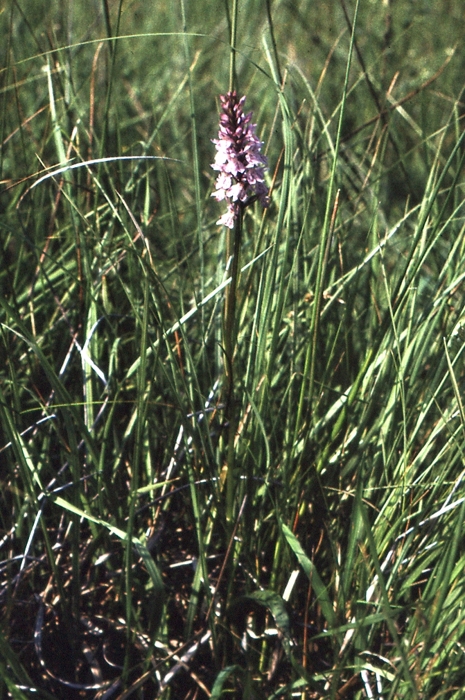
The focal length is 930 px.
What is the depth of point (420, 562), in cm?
55.3
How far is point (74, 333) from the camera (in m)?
0.667
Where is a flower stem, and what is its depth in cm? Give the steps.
Location: (230, 360)
Edges: (227, 528), (241, 206)
Apparent size = sqrt((241 - 227)**2 + (528 - 206)**2) = 322 px
True size ~ 18.0 cm
Distance from the camera = focal length * true size / apparent size = 930 * 18.0 / 322 = 52.0 cm
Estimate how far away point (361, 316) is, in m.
0.678
